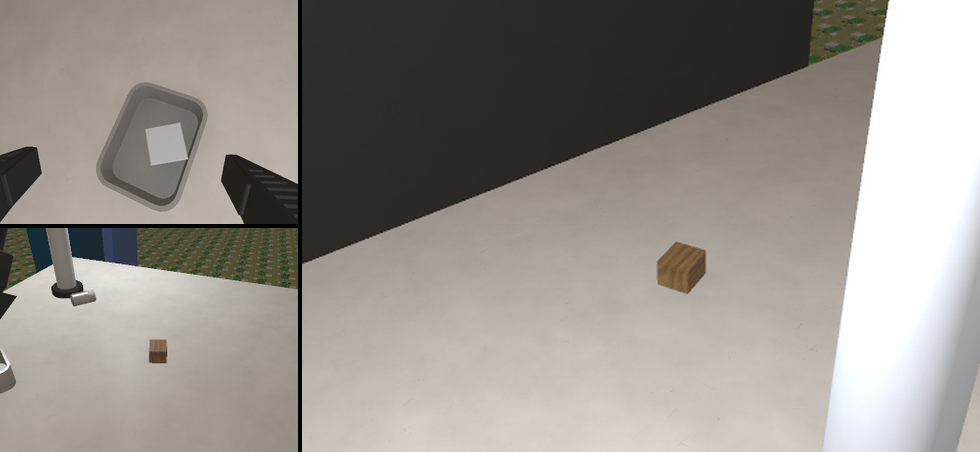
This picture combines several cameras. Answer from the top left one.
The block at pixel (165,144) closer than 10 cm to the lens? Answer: no
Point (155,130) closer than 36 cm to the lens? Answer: yes
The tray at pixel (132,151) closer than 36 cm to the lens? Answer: yes
